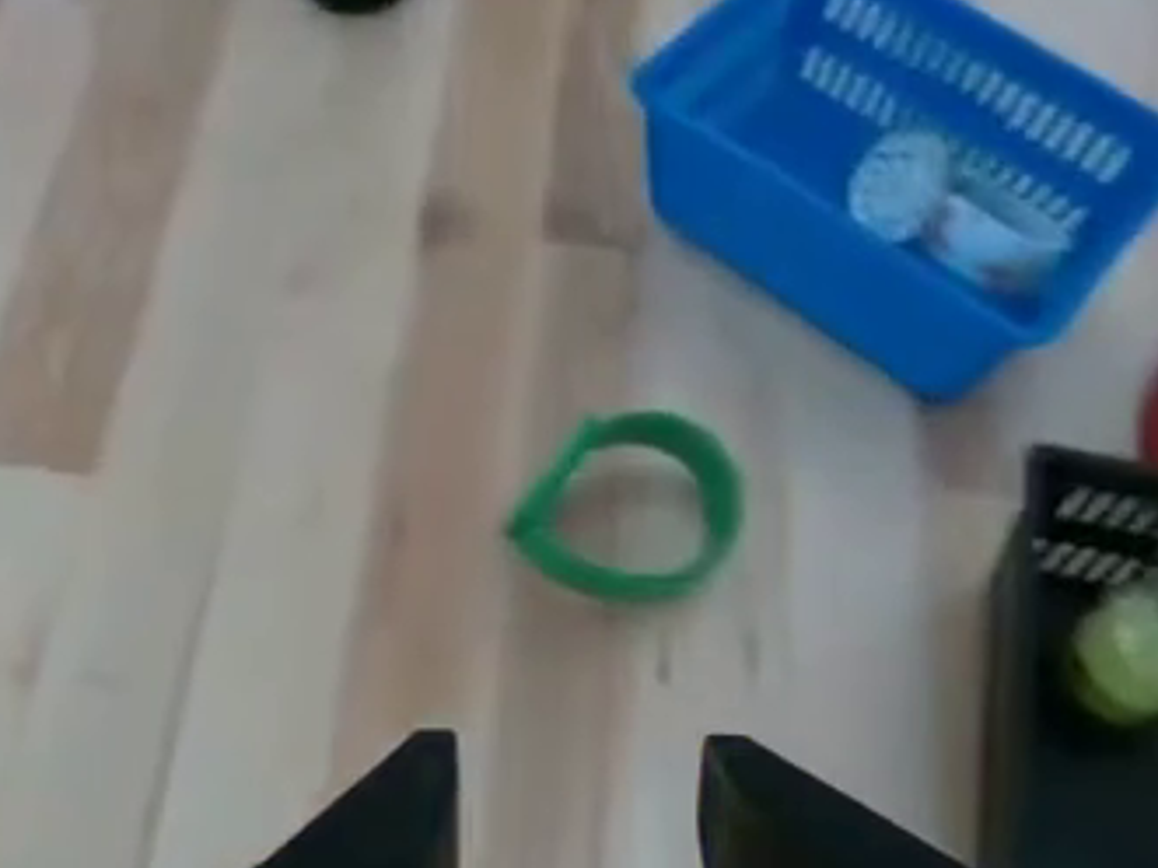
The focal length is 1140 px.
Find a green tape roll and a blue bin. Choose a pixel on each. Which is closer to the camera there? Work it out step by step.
Green tape roll: pixel (648, 428), depth: about 35.1 cm
Blue bin: pixel (841, 54), depth: about 42.2 cm
Comparison: 35.1 < 42.2
Closer to the camera: green tape roll
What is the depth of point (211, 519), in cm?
35.2
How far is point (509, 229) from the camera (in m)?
0.407
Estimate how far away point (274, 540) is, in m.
0.350
